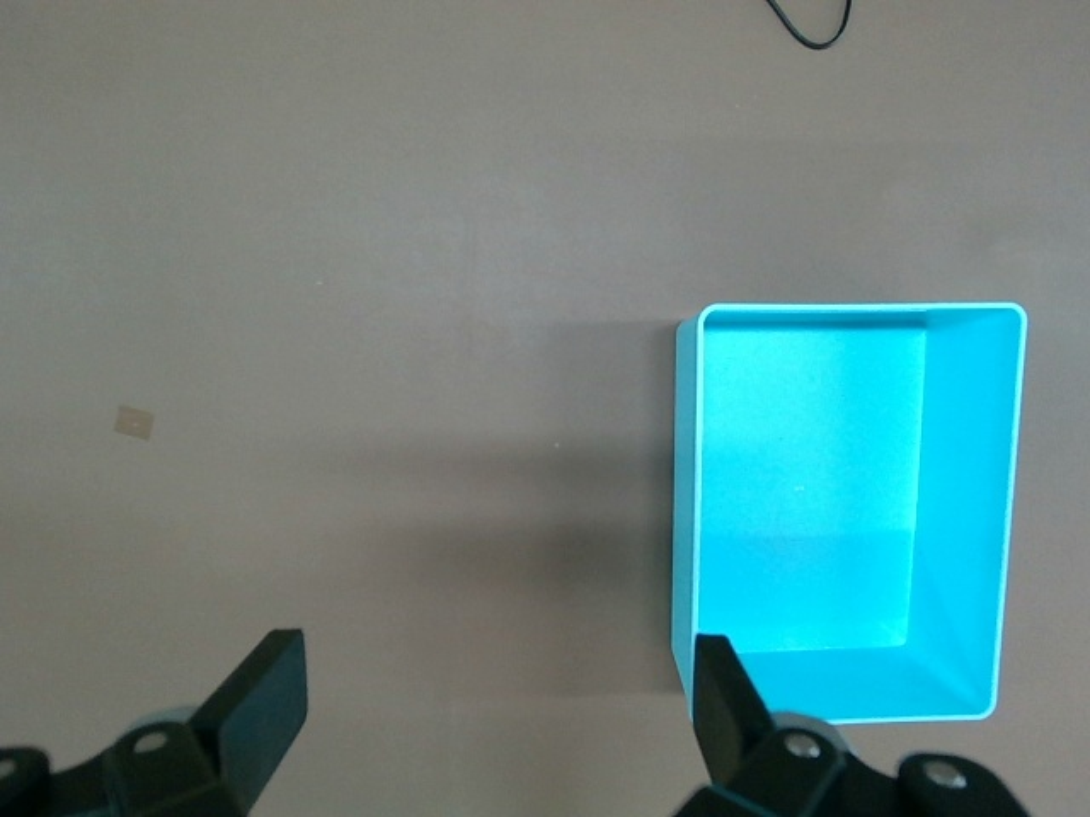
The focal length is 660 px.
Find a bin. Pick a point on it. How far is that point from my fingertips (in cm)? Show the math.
Where the fingertips would meet: at (505, 650), depth ≈ 16.4 cm
Bin: at (971, 511), depth ≈ 52.6 cm
Forward = object depth − fingertip depth = 52.6 − 16.4 = 36.2 cm
Right of the fingertips ≈ 35.1 cm
Down from the fingertips ≈ 2.1 cm
Total distance = √(forward² + right² + down²) = √(36.2² + 35.1² + 2.1²) = 50.5 cm
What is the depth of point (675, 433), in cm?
56.6
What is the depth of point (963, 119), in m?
0.550
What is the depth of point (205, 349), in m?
0.540
